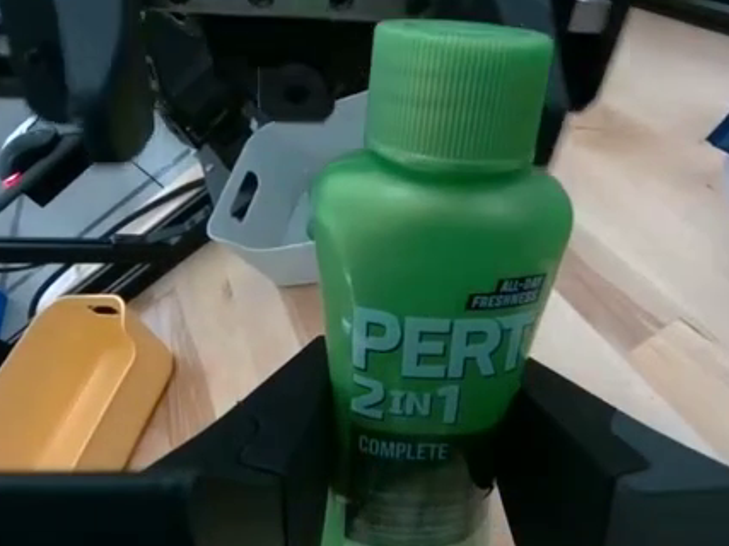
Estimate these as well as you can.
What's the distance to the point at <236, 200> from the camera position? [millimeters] It's about 493 mm away.
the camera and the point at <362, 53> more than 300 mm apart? No
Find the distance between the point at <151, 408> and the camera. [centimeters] Its depth is about 47.4 cm.
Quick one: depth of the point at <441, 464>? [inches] Estimated at 3.2 in.
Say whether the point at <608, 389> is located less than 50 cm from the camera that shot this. Yes
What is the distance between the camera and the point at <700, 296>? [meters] Somewhere near 0.309 m.
